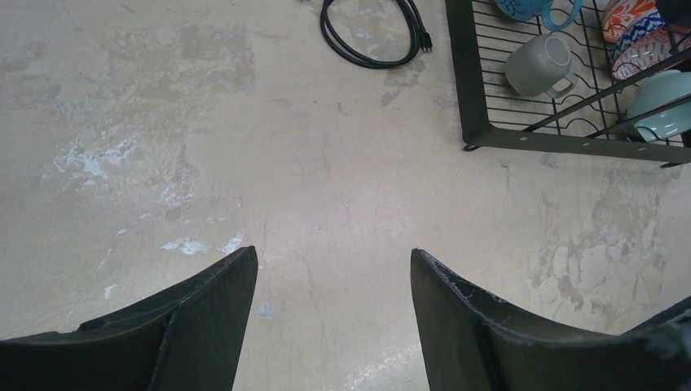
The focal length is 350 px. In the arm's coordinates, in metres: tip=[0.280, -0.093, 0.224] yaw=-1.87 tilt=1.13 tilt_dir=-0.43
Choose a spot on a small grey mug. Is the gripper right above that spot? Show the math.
Small grey mug: pixel (539, 64)
Where the gripper would land: (281, 277)
Gap right in the picture ≈ 0.285 m
Gap up in the picture ≈ 0.254 m
Picture right, in the arm's axes = (cos(yaw), sin(yaw)) = (cos(-1.87), sin(-1.87)) = (-0.295, -0.956)
Picture up, in the arm's axes = (-sin(yaw), cos(yaw)) = (0.956, -0.295)
Move = gap right · picture right + gap up · picture up = 0.285 · (-0.295, -0.956) + 0.254 · (0.956, -0.295) = (0.159, -0.347) m
Goal = tip + move = (0.280, -0.093) + (0.159, -0.347) = (0.439, -0.440) m
Length of the move = √(0.159² + (-0.347)²) = 0.382 m
Lined up (within 0.02 m)? 0.382 ≥ 0.02, so no
